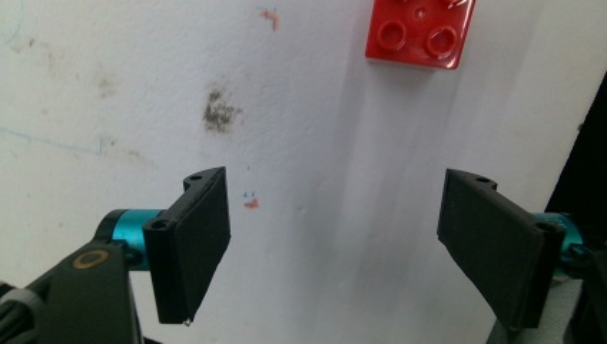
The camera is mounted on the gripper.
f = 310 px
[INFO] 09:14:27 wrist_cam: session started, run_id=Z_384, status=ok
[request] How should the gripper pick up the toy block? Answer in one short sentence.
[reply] Line the jaws up with two opposite sides of the block and close them gently but firmly so it doesn't slip.
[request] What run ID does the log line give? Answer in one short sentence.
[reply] The run ID is Z_384.
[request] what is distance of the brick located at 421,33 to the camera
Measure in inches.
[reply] approx. 4.1 inches
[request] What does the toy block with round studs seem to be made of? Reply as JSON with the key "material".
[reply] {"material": "plastic"}
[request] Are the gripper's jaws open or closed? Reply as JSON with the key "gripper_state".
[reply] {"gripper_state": "open"}
